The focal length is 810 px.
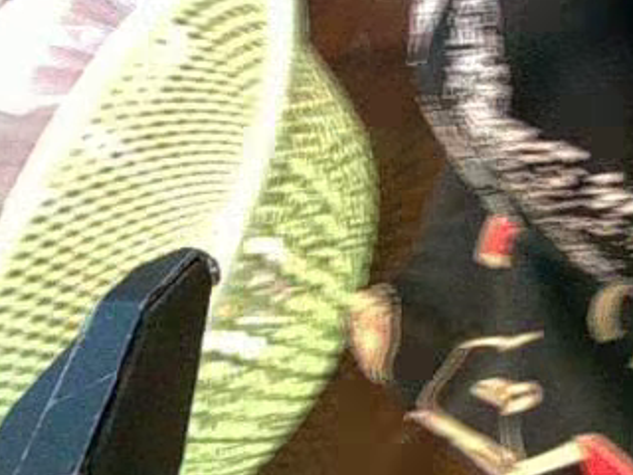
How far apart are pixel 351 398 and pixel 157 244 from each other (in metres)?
0.206

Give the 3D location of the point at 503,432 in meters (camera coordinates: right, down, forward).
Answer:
(0.058, 0.061, 0.251)

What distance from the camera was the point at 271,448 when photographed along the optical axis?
1.129ft

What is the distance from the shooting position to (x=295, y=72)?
0.282 m

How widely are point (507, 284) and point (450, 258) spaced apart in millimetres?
44

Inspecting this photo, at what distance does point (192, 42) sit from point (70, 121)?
9.5cm

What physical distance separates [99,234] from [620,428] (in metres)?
0.368

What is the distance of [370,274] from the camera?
35.2 cm

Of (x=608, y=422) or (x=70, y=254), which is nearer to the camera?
(x=608, y=422)

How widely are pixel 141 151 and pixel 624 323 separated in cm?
35.2

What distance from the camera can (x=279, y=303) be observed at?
0.284 meters

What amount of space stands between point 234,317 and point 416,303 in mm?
76

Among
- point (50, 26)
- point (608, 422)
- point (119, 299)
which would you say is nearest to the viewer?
point (119, 299)

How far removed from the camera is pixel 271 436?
1.091ft

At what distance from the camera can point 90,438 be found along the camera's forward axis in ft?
0.243

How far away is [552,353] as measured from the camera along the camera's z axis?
0.738 feet

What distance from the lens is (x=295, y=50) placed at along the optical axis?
0.940 ft

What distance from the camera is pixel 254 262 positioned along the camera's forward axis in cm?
26.5

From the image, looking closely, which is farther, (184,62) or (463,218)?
(184,62)

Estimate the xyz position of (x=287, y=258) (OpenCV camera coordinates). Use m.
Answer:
(-0.010, 0.007, 0.283)

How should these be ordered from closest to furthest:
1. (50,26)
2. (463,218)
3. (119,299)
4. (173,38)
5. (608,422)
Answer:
1. (119,299)
2. (608,422)
3. (463,218)
4. (173,38)
5. (50,26)

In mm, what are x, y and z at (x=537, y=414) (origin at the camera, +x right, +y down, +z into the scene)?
(66, 53, 241)

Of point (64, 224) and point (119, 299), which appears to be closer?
point (119, 299)
